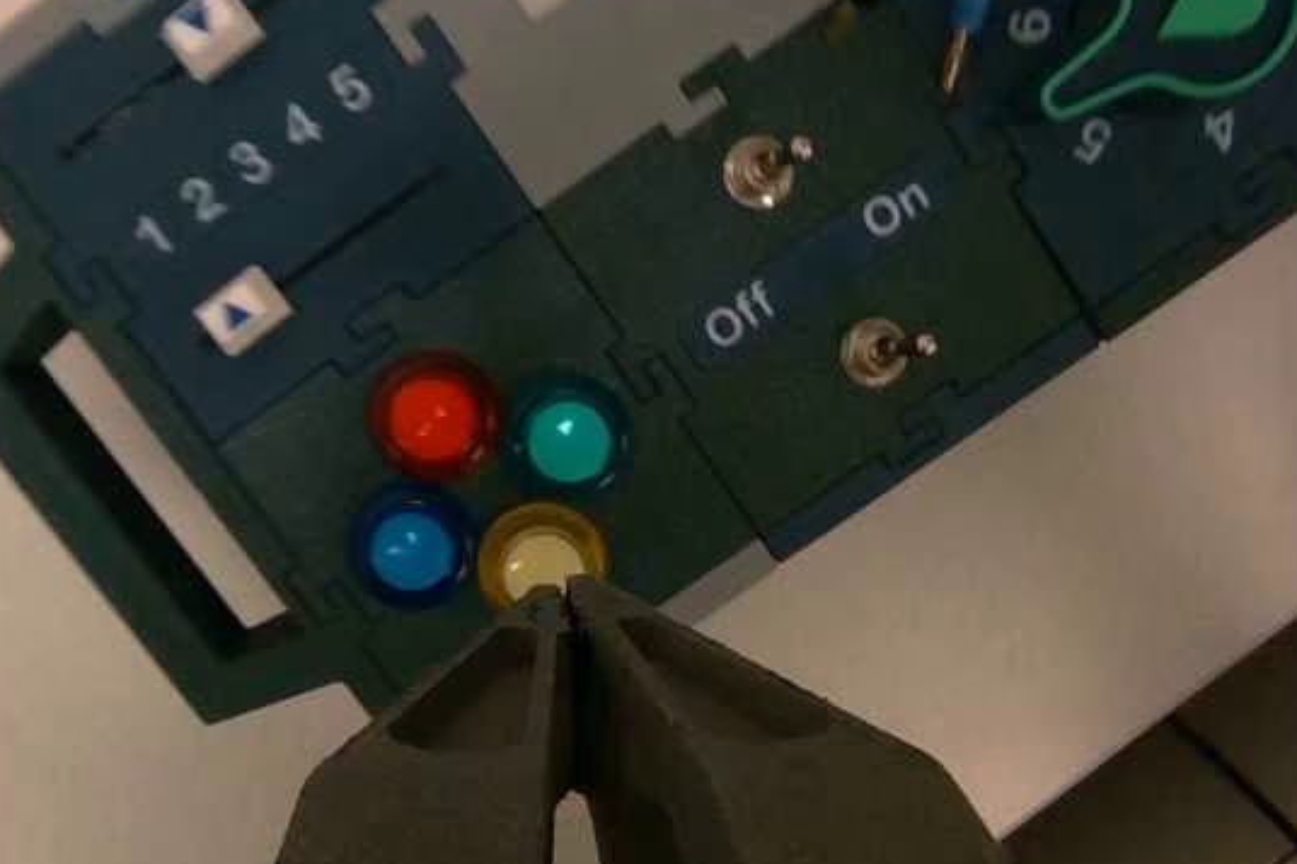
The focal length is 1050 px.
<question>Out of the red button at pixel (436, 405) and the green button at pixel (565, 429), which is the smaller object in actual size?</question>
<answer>green button</answer>
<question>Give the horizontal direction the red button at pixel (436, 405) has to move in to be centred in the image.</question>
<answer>right</answer>
